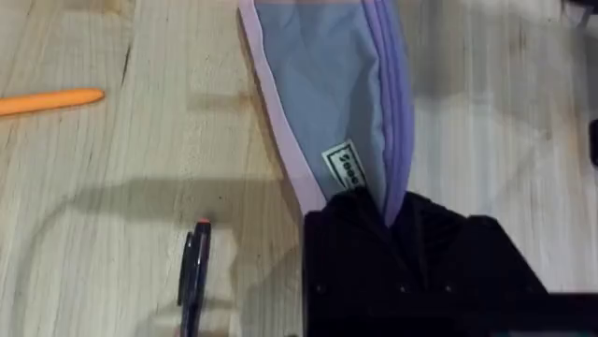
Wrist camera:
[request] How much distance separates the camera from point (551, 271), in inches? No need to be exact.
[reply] About 11 inches.
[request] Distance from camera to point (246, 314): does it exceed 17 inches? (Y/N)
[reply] N.
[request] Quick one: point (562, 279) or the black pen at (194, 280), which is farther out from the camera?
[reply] Point (562, 279).
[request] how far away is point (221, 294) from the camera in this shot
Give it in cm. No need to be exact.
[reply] About 23 centimetres.
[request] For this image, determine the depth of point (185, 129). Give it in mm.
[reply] About 241 millimetres.
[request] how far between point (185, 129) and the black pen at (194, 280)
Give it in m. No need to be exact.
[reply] About 0.10 metres.
